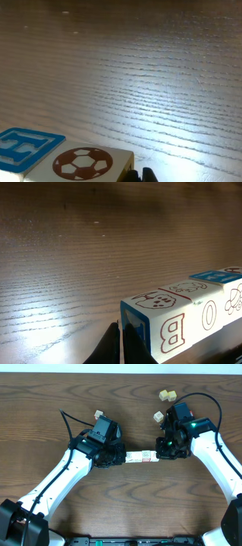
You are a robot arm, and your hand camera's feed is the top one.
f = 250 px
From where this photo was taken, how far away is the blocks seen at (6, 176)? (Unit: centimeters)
8.9 centimeters

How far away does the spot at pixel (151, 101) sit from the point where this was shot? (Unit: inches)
8.1 inches

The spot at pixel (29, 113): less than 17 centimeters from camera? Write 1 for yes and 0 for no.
0

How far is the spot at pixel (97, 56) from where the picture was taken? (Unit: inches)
8.3 inches

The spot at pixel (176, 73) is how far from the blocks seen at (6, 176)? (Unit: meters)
0.140 meters

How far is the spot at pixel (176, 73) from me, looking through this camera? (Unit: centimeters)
19.1 centimeters

